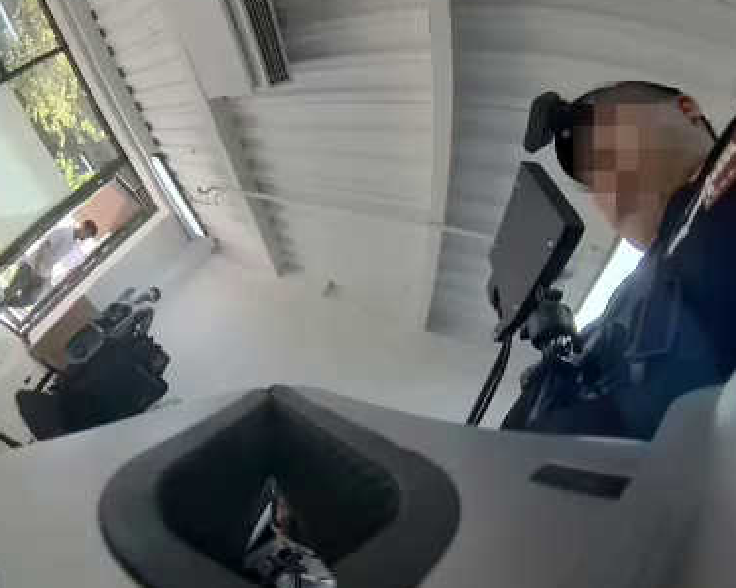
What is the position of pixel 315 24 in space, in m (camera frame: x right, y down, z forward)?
(-0.358, -2.657, 2.220)

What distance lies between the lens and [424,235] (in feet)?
13.600

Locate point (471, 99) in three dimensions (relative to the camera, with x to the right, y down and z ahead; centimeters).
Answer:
(106.8, -175.1, 249.0)

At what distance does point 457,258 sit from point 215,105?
13.249ft

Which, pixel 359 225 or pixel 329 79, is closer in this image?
pixel 329 79

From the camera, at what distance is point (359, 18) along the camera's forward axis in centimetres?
209.8

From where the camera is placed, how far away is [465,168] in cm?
309.9

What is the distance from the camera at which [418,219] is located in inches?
155.62

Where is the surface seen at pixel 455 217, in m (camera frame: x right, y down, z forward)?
(1.092, -0.902, 3.661)

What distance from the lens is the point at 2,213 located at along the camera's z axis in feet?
8.915

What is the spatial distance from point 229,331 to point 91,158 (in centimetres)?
481.7

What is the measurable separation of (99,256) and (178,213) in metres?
2.157

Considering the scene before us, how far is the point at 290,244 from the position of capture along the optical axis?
5639 millimetres

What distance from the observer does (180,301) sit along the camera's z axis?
594.7 cm

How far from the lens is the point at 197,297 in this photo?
6.051 m

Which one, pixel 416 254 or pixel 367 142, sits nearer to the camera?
pixel 367 142

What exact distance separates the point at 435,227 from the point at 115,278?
6377 millimetres

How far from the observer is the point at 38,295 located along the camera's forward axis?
12.532 feet

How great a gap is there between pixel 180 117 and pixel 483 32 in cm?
479.4

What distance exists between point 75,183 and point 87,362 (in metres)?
4.506

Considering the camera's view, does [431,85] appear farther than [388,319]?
No
